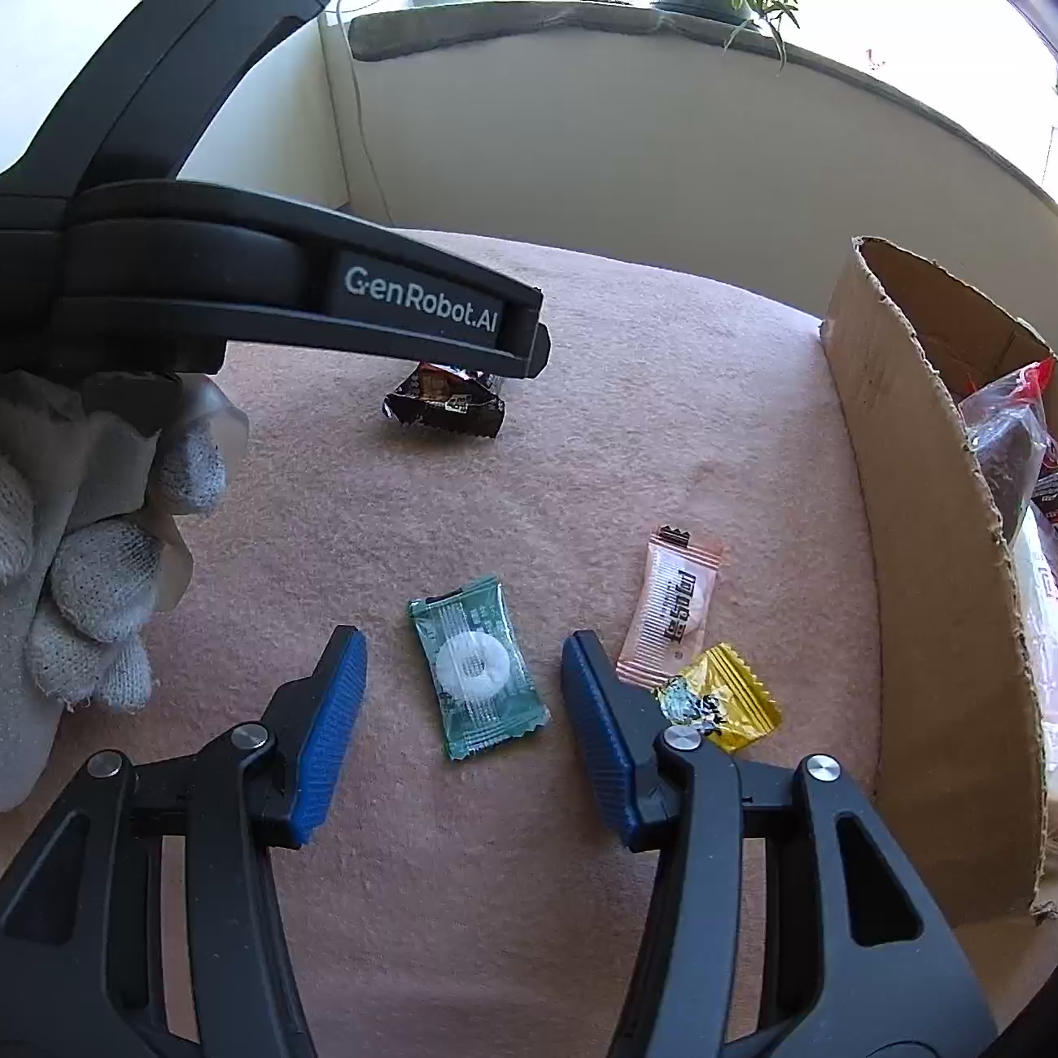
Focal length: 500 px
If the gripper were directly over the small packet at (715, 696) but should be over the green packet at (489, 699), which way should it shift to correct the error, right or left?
left
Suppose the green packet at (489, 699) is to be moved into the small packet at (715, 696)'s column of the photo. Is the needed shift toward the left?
no
